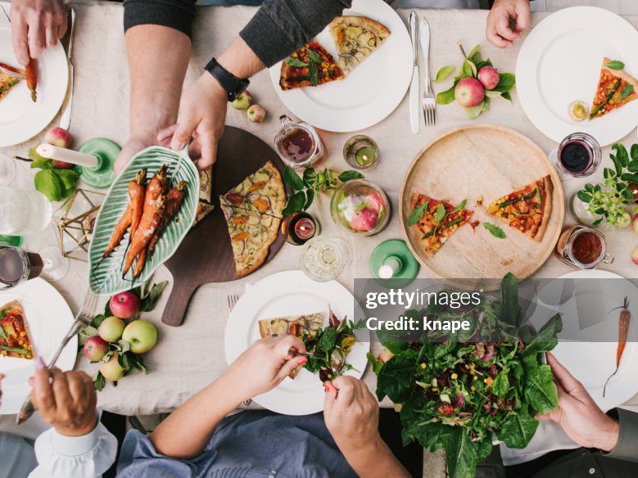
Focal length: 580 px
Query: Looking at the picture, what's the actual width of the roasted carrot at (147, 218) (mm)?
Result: 29 millimeters
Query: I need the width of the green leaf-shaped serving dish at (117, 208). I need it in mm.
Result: 145 millimeters
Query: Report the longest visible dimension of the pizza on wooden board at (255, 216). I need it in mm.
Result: 218 millimeters
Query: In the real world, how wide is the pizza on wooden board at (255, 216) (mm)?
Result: 115 millimeters
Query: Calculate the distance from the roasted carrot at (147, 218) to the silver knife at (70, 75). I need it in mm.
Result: 363 millimeters
